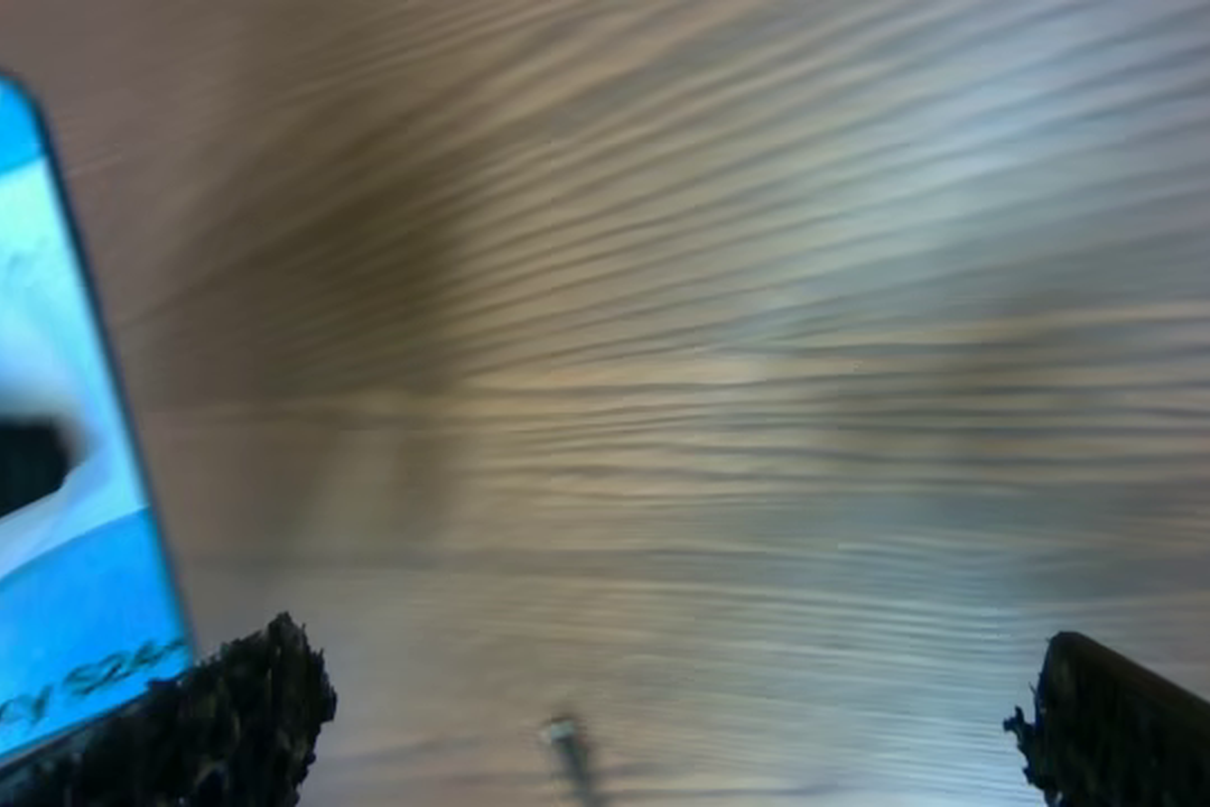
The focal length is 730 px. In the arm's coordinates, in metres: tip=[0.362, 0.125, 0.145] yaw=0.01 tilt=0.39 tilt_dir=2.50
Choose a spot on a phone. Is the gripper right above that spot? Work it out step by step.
Phone: at (84, 635)
Going straight down, the gripper lands at: (838, 420)
Gap right in the picture ≈ -0.149 m
Gap up in the picture ≈ -0.032 m
Picture right, in the arm's axes = (cos(yaw), sin(yaw)) = (cos(0.01), sin(0.01)) = (1.000, 0.010)
Picture up, in the arm's axes = (-sin(yaw), cos(yaw)) = (-0.010, 1.000)
Move = gap right × picture right + gap up × picture up = -0.149 × (1.000, 0.010) + (-0.032) × (-0.010, 1.000) = (-0.149, -0.033) m
New position = tip + move = (0.362, 0.125) + (-0.149, -0.033) = (0.213, 0.092) m
Length of the move = √((-0.149)² + (-0.033)²) = 0.153 m
Lined up (within 0.02 m)? 0.153 ≥ 0.02, so no
